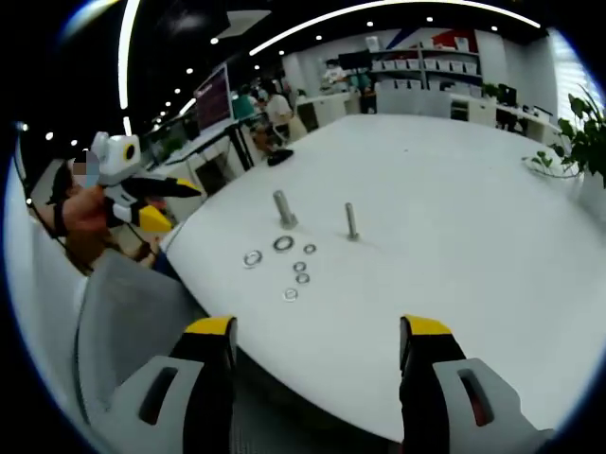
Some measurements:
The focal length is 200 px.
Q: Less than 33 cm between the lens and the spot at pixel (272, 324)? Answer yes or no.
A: yes
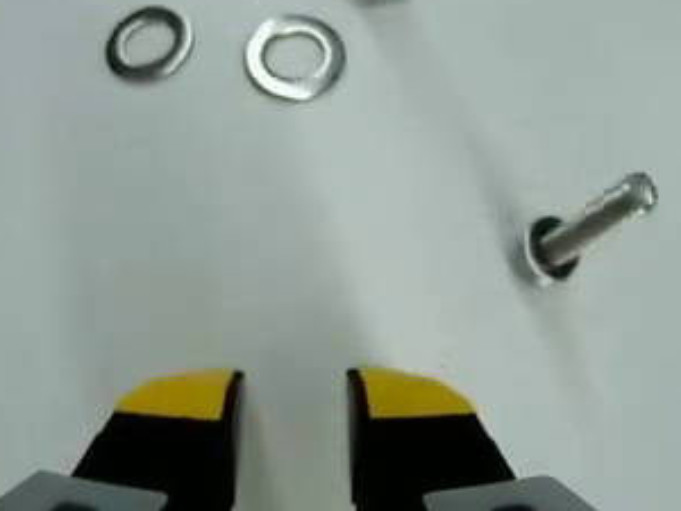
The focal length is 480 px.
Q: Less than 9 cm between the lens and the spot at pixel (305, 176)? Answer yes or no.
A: no
